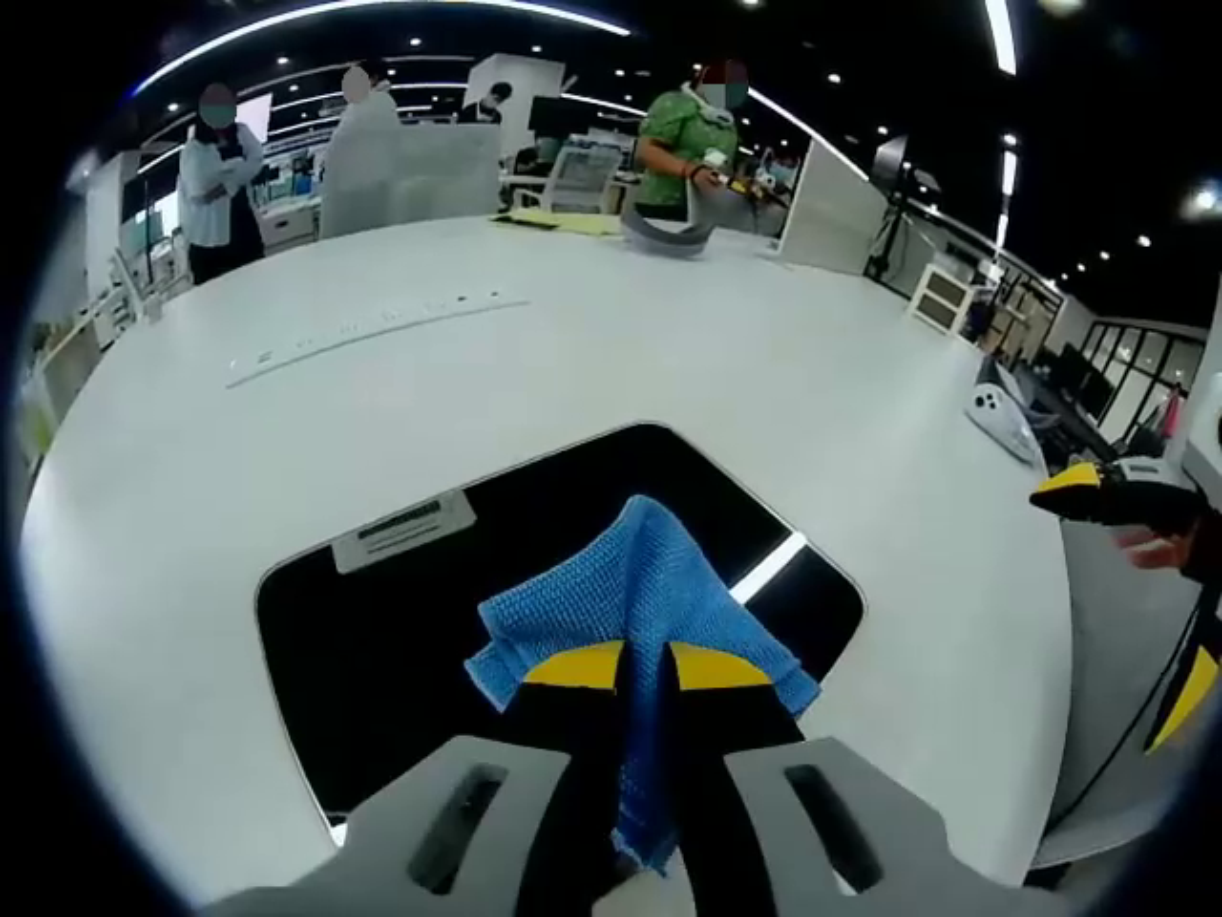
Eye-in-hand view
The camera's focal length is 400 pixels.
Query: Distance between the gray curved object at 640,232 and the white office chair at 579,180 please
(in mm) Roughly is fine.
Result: 2090 mm
